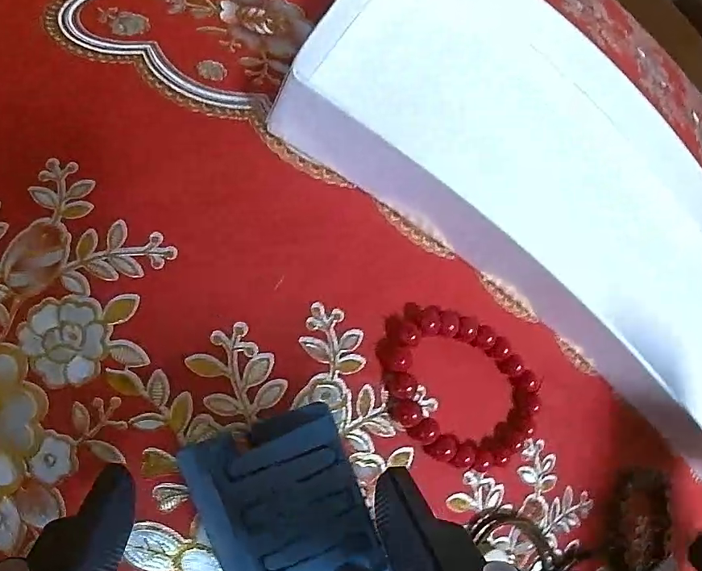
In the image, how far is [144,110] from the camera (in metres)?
0.163

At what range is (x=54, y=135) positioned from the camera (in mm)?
146

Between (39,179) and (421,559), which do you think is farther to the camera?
(39,179)

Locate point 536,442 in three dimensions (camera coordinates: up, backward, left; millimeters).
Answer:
(-61, -190, -80)

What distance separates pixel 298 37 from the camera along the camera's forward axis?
208 mm

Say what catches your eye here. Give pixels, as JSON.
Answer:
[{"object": "dark bead bracelet", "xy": [643, 518]}, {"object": "red bead bracelet", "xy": [462, 385]}]

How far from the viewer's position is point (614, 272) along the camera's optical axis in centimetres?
24.8

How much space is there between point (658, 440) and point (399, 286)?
186 mm

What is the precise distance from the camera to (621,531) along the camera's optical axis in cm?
20.1

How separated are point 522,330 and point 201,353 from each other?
134 millimetres

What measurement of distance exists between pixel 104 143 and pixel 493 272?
15.5 cm

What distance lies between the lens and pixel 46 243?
0.133m

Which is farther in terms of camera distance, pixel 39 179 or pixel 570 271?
pixel 570 271

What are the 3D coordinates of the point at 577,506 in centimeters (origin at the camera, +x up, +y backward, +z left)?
(-9.3, -19.2, -10.7)

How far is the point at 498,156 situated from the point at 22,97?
0.207 metres

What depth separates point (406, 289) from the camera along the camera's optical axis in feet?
0.602

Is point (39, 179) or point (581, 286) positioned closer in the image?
point (39, 179)

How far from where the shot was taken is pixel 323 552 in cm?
10.9
